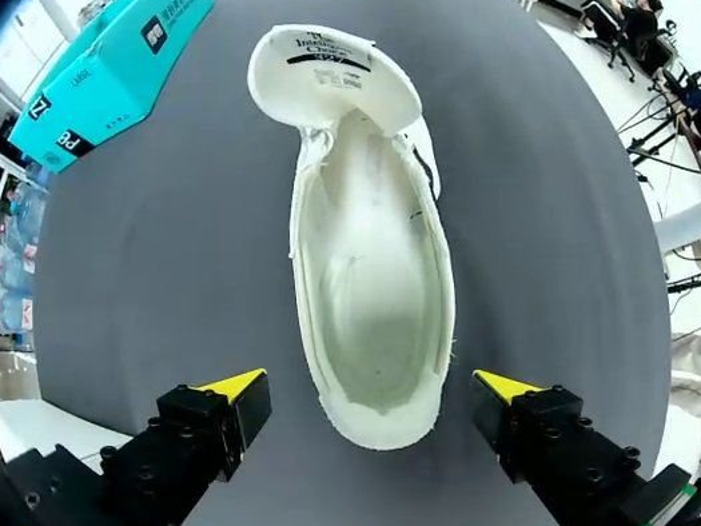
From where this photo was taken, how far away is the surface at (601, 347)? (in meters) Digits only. 0.190
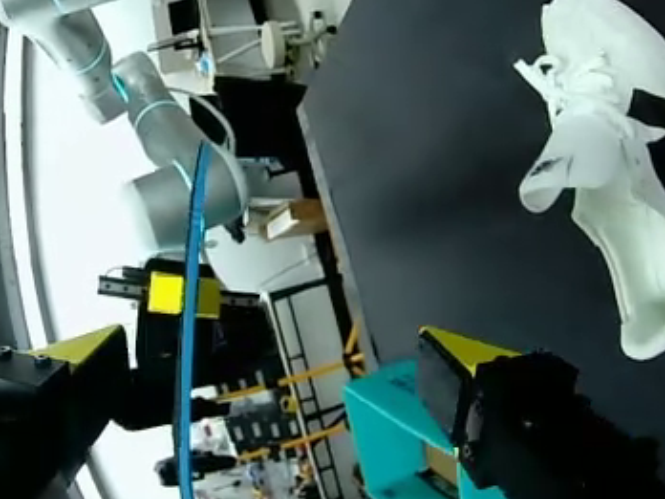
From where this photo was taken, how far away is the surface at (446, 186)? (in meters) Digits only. 0.564
